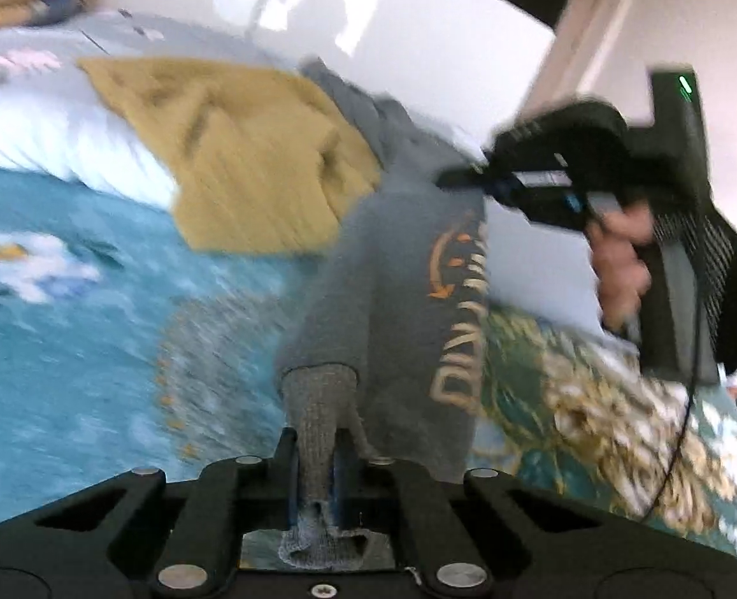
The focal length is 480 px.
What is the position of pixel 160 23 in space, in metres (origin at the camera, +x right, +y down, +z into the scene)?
(-0.531, -0.743, 1.021)

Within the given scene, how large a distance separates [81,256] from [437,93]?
1.590 metres

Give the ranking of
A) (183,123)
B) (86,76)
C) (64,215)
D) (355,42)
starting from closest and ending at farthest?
(64,215) < (183,123) < (86,76) < (355,42)

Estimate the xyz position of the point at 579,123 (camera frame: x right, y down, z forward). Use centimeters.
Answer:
(10.9, -9.0, 21.5)

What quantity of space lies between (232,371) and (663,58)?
319.9 centimetres

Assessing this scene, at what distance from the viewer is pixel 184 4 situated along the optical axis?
1289mm

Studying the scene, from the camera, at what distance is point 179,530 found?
0.218 ft

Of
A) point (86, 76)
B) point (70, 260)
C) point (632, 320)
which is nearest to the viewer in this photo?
point (632, 320)

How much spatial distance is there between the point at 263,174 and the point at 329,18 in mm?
1368

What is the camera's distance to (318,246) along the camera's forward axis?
0.370 metres

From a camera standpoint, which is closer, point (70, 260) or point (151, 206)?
point (70, 260)

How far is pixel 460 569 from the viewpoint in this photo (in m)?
0.060

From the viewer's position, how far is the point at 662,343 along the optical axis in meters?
0.191

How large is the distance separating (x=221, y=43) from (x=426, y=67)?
0.818 metres

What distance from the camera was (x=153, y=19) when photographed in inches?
41.04

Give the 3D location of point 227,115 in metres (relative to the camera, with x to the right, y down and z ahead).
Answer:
(-0.117, -0.158, 0.373)

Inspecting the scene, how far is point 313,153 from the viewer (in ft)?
1.318

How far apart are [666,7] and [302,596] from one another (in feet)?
11.552

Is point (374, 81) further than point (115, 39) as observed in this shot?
Yes

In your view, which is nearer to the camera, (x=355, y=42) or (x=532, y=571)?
(x=532, y=571)

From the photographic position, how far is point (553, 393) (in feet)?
1.266

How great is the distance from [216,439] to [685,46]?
3217 mm

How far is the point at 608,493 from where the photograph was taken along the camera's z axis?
0.982ft
